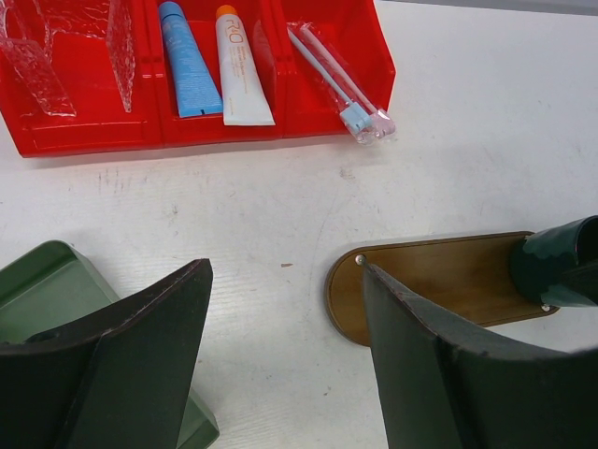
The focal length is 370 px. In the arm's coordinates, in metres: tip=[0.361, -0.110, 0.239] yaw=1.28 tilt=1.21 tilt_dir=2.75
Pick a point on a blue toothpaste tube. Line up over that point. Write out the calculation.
Blue toothpaste tube: at (198, 97)
Spot straight below the gripper: (232, 315)
Offset right in the image ≈ -0.051 m
Offset up in the image ≈ 0.199 m
Image right, in the arm's axes = (cos(yaw), sin(yaw)) = (cos(1.28), sin(1.28)) = (0.287, 0.958)
Image up, in the arm's axes = (-sin(yaw), cos(yaw)) = (-0.958, 0.287)
Move = offset right · image right + offset up · image up = -0.051 · (0.287, 0.958) + 0.199 · (-0.958, 0.287) = (-0.205, 0.008) m
Goal = tip + move = (0.361, -0.110) + (-0.205, 0.008) = (0.156, -0.102) m
Length of the move = √((-0.205)² + 0.008²) = 0.205 m
Lined up before moving (within 0.02 m)? 0.205 ≥ 0.02, so no
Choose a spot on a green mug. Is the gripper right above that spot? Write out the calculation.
Green mug: at (553, 264)
Spot straight below the gripper: (232, 315)
Offset right in the image ≈ 0.303 m
Offset up in the image ≈ 0.052 m
Image right, in the arm's axes = (cos(yaw), sin(yaw)) = (cos(1.28), sin(1.28)) = (0.287, 0.958)
Image up, in the arm's axes = (-sin(yaw), cos(yaw)) = (-0.958, 0.287)
Move = offset right · image right + offset up · image up = 0.303 · (0.287, 0.958) + 0.052 · (-0.958, 0.287) = (0.037, 0.305) m
Goal = tip + move = (0.361, -0.110) + (0.037, 0.305) = (0.398, 0.195) m
Length of the move = √(0.037² + 0.305²) = 0.307 m
Lined up (within 0.02 m)? 0.307 ≥ 0.02, so no
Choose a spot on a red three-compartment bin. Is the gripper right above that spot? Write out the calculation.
Red three-compartment bin: at (88, 86)
Spot straight below the gripper: (232, 315)
Offset right in the image ≈ -0.163 m
Offset up in the image ≈ 0.221 m
Image right, in the arm's axes = (cos(yaw), sin(yaw)) = (cos(1.28), sin(1.28)) = (0.287, 0.958)
Image up, in the arm's axes = (-sin(yaw), cos(yaw)) = (-0.958, 0.287)
Move = offset right · image right + offset up · image up = -0.163 · (0.287, 0.958) + 0.221 · (-0.958, 0.287) = (-0.258, -0.093) m
Goal = tip + move = (0.361, -0.110) + (-0.258, -0.093) = (0.103, -0.203) m
Length of the move = √((-0.258)² + (-0.093)²) = 0.274 m
Lined up (within 0.02 m)? 0.274 ≥ 0.02, so no
